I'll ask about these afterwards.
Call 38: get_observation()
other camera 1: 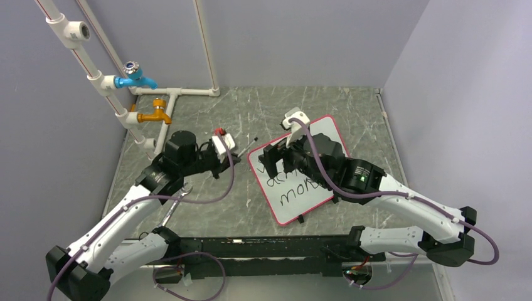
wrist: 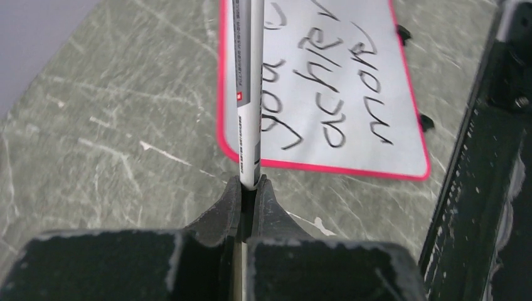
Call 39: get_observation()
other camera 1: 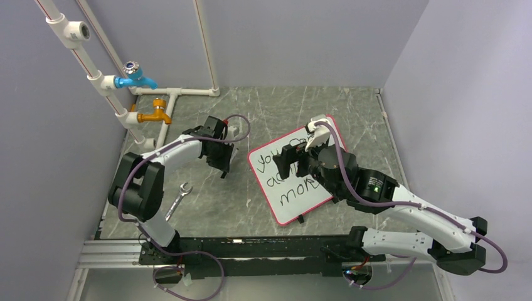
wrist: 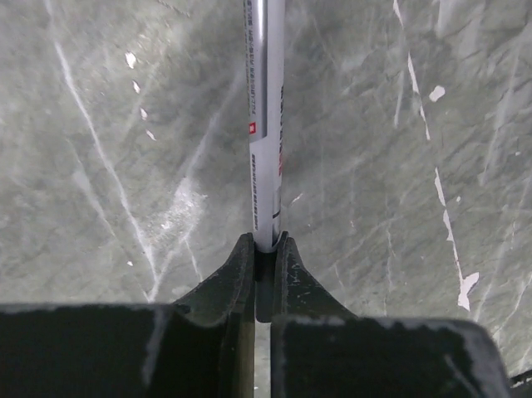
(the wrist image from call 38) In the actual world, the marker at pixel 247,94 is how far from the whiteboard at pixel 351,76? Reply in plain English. They're about 258 mm apart.
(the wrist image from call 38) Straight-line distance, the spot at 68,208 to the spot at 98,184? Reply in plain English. roughly 55 mm
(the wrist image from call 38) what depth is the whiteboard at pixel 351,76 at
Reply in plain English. 327 mm from the camera.
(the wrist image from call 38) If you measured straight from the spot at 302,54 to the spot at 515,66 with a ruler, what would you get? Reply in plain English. Just about 337 mm.
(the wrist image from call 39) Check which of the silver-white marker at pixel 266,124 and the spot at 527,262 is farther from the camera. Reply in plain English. The spot at 527,262.
